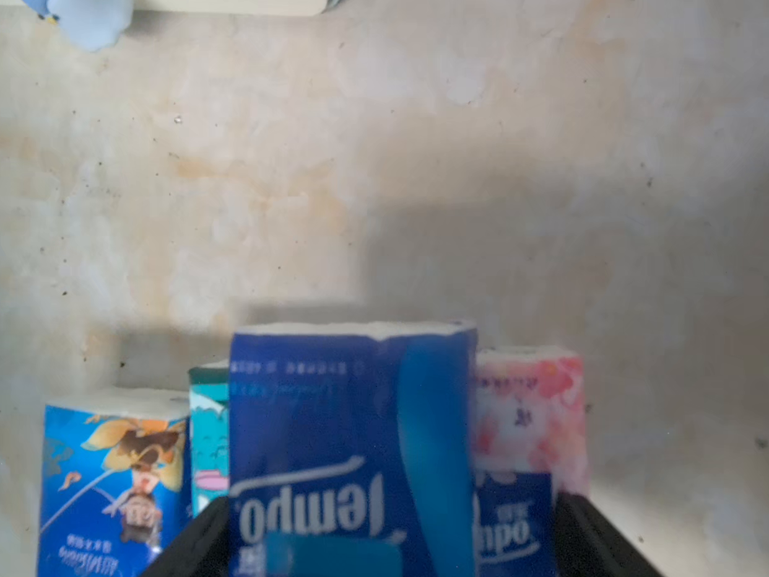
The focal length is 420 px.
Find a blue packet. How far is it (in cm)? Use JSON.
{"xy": [352, 552], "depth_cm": 6.9}
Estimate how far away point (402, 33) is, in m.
0.14
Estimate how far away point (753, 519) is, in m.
0.11
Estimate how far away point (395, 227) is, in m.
0.13
